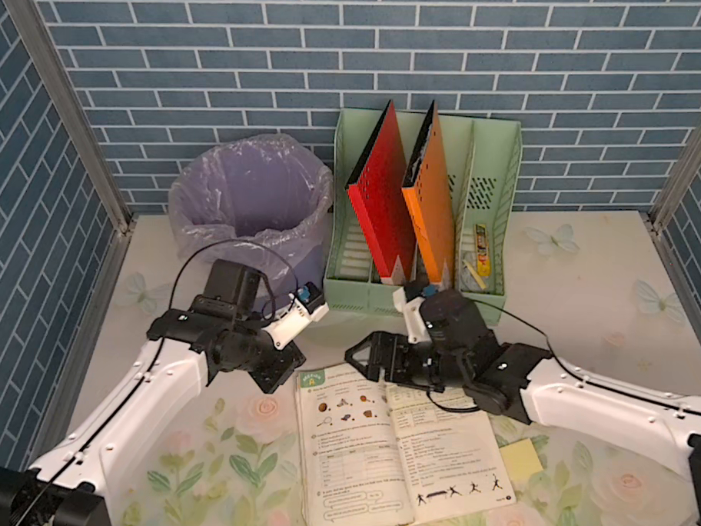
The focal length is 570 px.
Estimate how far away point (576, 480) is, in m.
0.88
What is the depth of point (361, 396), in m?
0.92
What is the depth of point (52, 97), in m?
1.00
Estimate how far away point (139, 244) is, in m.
1.19
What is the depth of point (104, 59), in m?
0.98
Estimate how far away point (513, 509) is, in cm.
84.7
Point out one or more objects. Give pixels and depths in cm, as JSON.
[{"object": "orange folder", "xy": [426, 191], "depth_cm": 89.0}, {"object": "purple trash bin", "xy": [264, 199], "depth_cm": 101.3}, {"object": "red folder", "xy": [380, 192], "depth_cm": 87.3}, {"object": "pens in organizer", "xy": [481, 232], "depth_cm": 119.0}]
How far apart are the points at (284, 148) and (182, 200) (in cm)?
19.0
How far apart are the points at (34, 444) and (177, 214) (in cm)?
47.7
